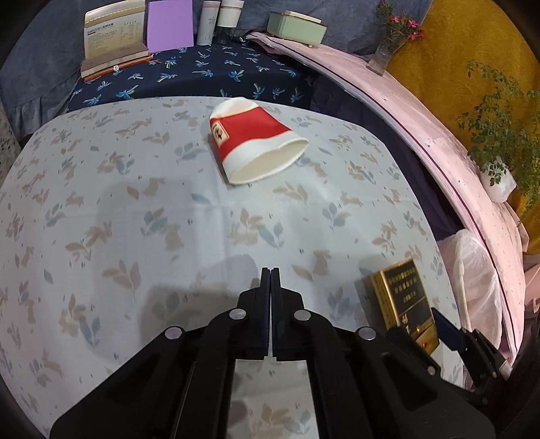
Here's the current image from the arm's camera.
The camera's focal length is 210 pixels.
Please compute the straight-line distance between the spot at pixel <421, 175> and the spot at pixel <277, 131>.
Options: 46.8 cm | 21.9 cm

46.8 cm

Distance from the spot at pixel <299, 173> to the spot at pixel <256, 110>?
Options: 28.2 cm | 15.0 cm | 8.0 cm | 4.3 cm

8.0 cm

How far away does the spot at pixel <395, 77> sit from the point where this was shot?
Options: 268.8 cm | 144.4 cm | 41.7 cm | 77.6 cm

77.6 cm

The spot at pixel <395, 77> to the spot at pixel <362, 92>, how far?
Options: 76.3 cm | 50.0 cm

76.3 cm

Depth to the spot at pixel <299, 173>, please.
Options: 43.9 cm | 21.1 cm

21.1 cm

How far away does the spot at pixel <277, 131> sit from the point where this was shot?
Options: 28.3 cm | 18.0 cm

18.0 cm

